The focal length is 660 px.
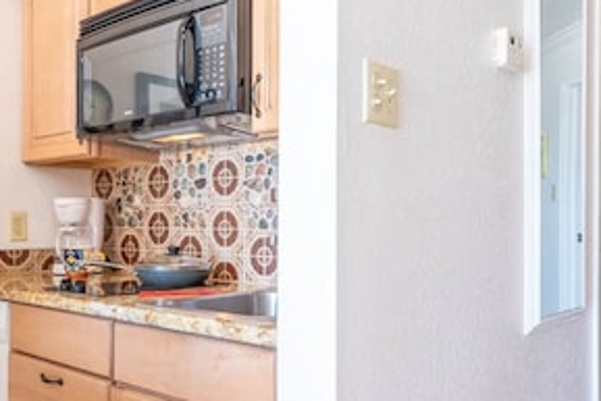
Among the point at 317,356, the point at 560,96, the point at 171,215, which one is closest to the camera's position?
the point at 317,356

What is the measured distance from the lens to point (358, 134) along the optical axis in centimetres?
110

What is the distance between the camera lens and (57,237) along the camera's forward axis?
2486mm

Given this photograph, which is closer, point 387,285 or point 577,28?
point 387,285

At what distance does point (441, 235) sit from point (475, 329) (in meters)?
0.25

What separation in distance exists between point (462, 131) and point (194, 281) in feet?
3.23

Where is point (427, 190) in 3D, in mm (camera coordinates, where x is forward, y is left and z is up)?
(1275, -236, 18)

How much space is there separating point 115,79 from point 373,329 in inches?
49.4

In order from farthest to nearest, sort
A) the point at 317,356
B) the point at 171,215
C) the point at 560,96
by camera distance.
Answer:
the point at 171,215, the point at 560,96, the point at 317,356

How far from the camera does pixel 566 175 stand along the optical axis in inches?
73.2

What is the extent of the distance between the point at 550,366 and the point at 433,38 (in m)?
0.97

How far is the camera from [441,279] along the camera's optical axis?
131 centimetres

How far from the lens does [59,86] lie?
7.35 feet

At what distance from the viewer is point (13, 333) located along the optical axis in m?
1.82

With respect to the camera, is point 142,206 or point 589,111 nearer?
point 589,111

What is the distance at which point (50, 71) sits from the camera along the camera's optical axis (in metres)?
2.27

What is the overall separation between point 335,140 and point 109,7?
132cm

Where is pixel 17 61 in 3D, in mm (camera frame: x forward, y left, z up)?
(2386, 1059, 520)

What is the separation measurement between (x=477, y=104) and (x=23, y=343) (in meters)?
1.34

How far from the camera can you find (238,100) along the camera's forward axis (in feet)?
5.48

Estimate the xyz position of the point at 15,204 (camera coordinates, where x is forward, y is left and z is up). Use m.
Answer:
(2.37, 1.07, -0.02)

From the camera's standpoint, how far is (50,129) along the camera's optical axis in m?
2.26

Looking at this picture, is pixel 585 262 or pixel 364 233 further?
pixel 585 262
